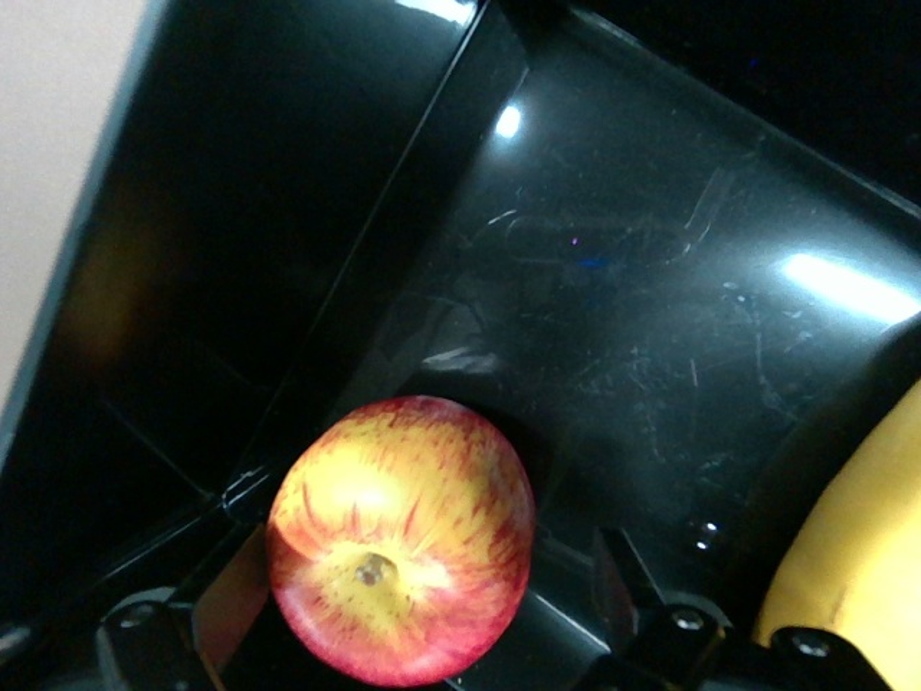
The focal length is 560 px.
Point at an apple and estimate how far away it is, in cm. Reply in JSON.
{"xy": [400, 533], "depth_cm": 12.9}
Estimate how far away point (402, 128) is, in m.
0.17
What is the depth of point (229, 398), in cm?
17.4
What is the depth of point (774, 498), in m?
0.17
